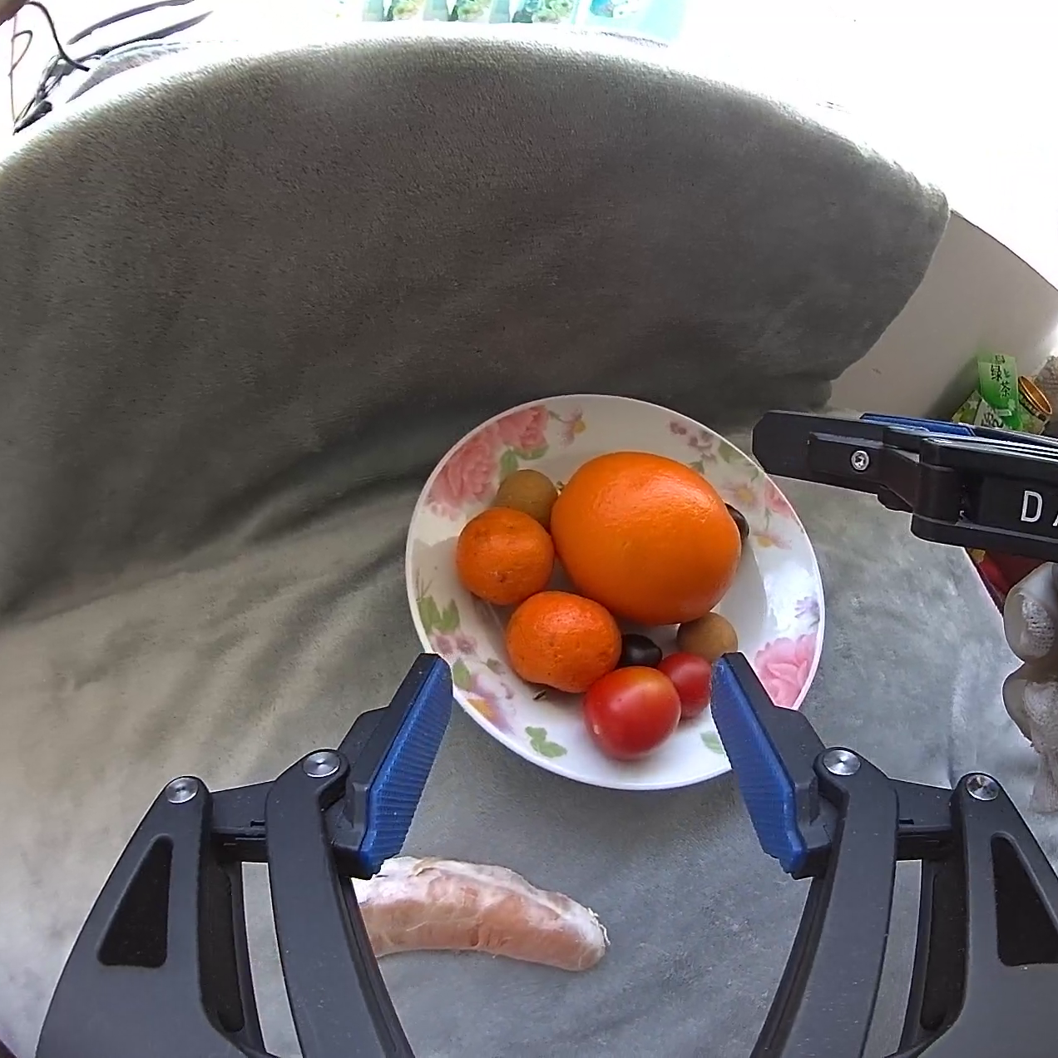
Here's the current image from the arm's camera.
the large orange near (644,534) breadth: 72 mm
the red tomato near (630,710) physical width: 31 mm
distant one of the floral white bowl near (773,601), the large orange near (644,534): the floral white bowl
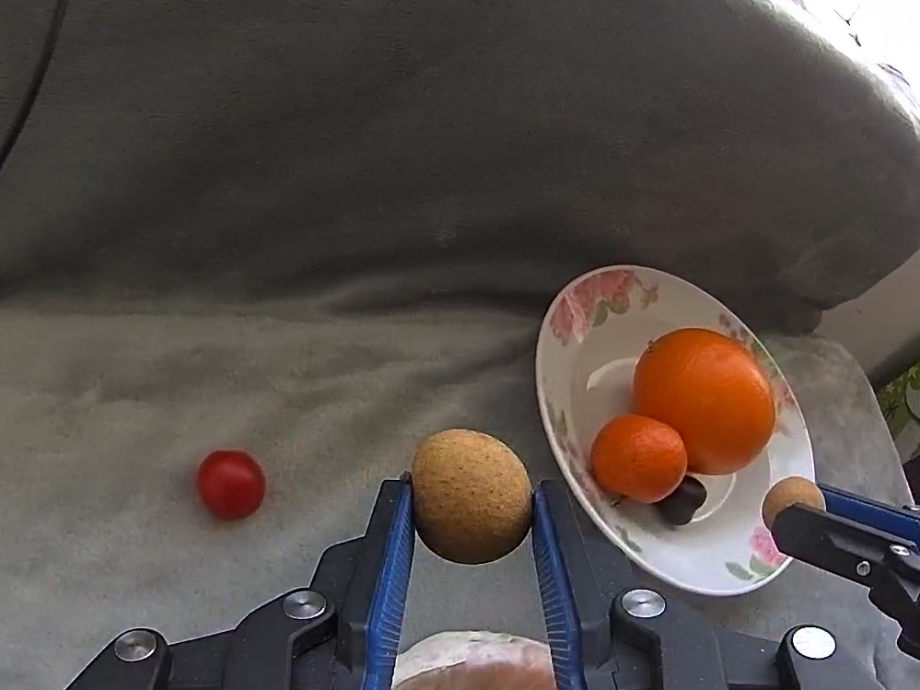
the round tan-brown speckled fruit near (471,485) breadth: 24 mm
distant one of the round tan-brown speckled fruit near (471,485), the pale grey plush blanket near (374,81): the pale grey plush blanket
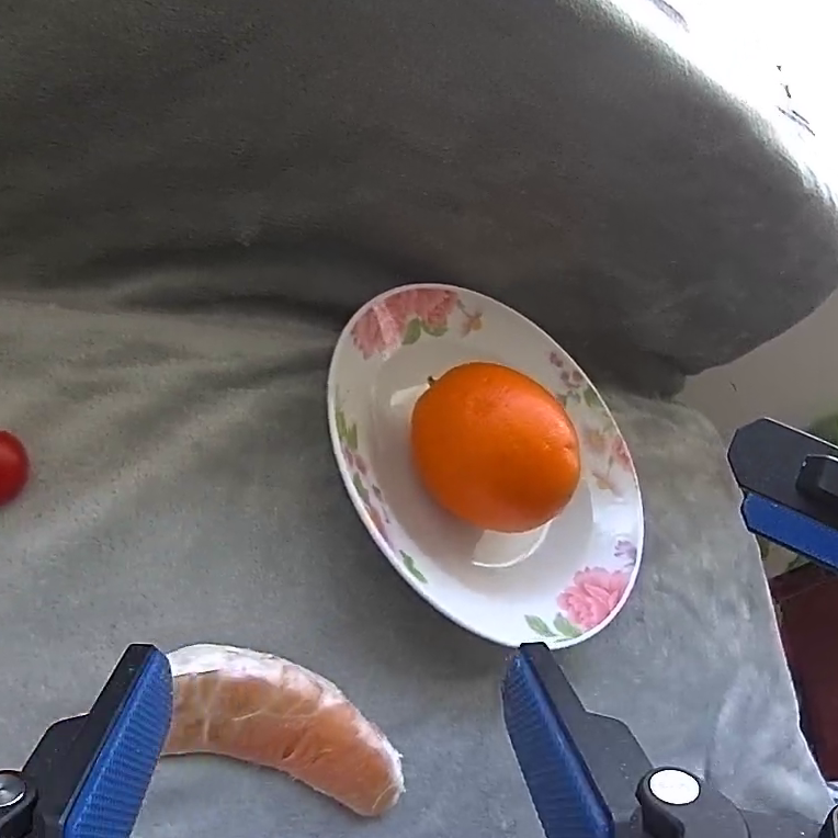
the orange near (496,448) breadth: 77 mm
distant one of the peeled citrus segment near (246,704), the orange near (496,448): the orange
